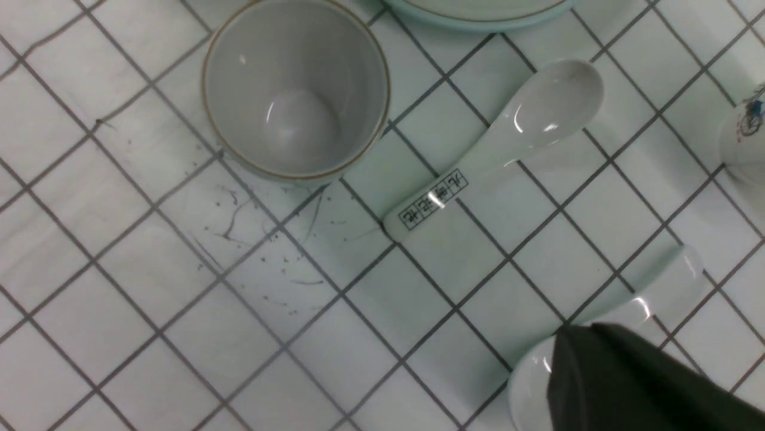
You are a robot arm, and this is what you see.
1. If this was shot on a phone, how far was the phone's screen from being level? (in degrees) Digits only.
8
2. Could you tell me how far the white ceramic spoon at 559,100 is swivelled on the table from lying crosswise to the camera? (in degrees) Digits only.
32
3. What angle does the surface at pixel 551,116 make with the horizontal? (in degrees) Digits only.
29
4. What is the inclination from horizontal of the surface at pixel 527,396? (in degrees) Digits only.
1
